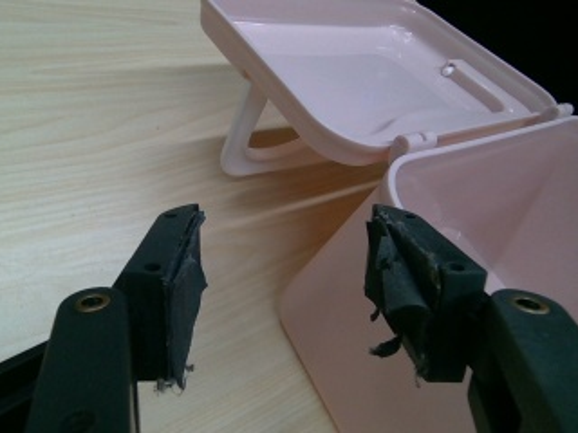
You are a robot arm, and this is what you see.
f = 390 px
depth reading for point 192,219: 9.4 centimeters.
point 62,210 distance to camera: 22.3 centimeters.
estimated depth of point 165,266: 7.2 centimeters.
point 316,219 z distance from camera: 30.5 centimeters.
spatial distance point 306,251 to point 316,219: 3.3 centimeters.
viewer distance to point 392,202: 14.6 centimeters.
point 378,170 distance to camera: 36.9 centimeters.
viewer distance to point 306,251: 28.2 centimeters.
